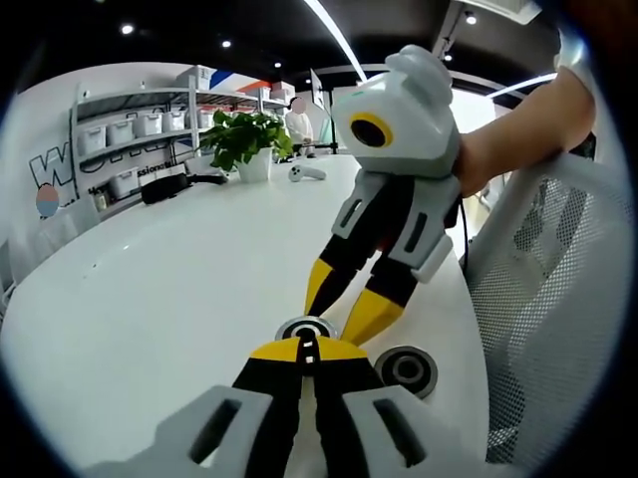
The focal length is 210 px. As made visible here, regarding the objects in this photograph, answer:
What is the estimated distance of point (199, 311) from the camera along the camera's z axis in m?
0.174

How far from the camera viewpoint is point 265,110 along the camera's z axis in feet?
12.155

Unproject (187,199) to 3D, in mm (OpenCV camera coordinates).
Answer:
(-439, -148, 623)

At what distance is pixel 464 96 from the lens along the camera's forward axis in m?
3.450

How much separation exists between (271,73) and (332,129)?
10.522 ft

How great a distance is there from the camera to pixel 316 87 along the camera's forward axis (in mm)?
1678

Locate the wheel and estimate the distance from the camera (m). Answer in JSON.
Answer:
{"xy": [306, 327], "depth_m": 0.132}

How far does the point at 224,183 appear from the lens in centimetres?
81.8

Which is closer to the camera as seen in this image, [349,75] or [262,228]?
[262,228]

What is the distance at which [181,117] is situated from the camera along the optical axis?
5.602 ft

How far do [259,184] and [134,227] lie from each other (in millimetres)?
443

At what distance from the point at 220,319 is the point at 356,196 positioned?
0.157 metres

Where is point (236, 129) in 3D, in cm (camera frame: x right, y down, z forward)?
(-27.2, -39.2, 62.2)

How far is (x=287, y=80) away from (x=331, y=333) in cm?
566.1

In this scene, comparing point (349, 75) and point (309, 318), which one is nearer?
point (309, 318)

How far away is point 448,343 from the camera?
0.416ft

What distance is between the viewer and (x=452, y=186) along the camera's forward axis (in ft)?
0.340

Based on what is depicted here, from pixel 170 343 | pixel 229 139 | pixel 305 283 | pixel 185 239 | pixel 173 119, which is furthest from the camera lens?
pixel 173 119
